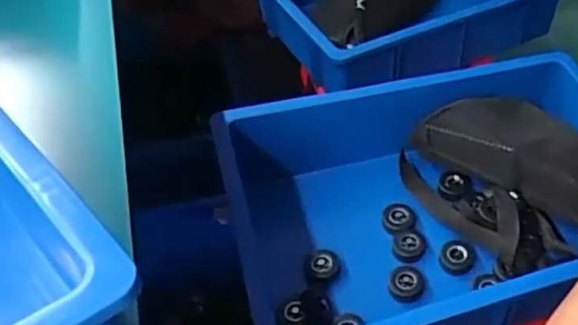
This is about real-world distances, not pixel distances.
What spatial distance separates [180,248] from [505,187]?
0.536m

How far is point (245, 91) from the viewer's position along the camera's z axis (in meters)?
1.394

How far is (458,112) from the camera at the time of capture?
69.2 cm

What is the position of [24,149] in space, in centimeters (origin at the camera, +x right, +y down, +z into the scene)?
(-13.2, -0.7, 36.1)

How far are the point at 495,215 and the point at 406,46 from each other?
11.51 inches

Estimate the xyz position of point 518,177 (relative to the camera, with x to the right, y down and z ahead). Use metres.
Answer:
(0.248, 0.016, 0.639)

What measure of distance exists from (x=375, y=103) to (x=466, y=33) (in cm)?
26.2

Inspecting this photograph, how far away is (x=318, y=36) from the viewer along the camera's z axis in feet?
2.693

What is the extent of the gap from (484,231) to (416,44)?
310 mm

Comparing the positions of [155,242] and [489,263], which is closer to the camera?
[489,263]

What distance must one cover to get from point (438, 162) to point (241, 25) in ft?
2.011

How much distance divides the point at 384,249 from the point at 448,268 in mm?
202

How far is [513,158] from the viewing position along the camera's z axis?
631 mm

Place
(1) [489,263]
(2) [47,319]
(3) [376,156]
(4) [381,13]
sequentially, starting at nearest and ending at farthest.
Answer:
(2) [47,319]
(1) [489,263]
(3) [376,156]
(4) [381,13]

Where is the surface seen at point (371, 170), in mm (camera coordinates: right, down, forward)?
(106, 9, 787)

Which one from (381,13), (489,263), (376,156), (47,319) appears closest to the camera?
(47,319)

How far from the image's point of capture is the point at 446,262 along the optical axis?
65.9 centimetres

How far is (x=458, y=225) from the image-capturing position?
2.192ft

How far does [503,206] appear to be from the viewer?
632 millimetres

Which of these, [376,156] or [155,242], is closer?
[376,156]

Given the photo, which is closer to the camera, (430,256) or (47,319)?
(47,319)

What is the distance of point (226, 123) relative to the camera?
2.214 feet

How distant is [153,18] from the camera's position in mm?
1190
